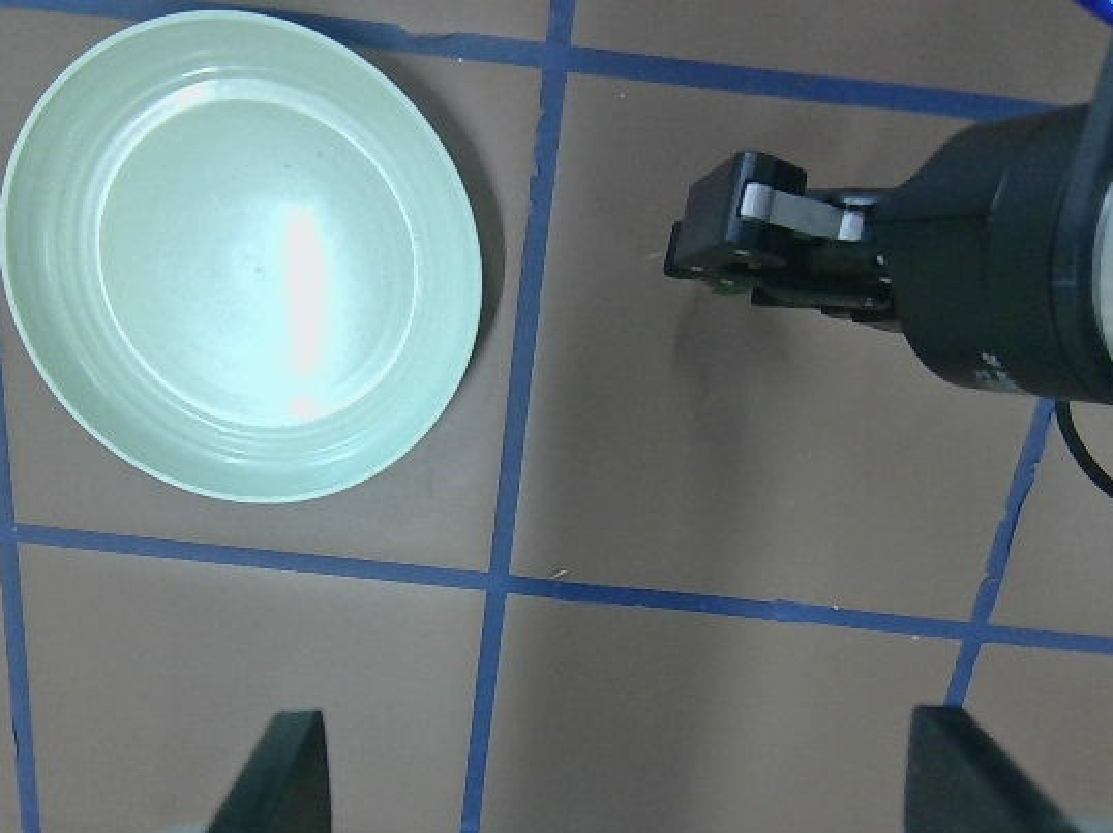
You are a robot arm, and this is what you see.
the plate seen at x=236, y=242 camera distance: 409 millimeters
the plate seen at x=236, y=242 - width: 195 millimeters
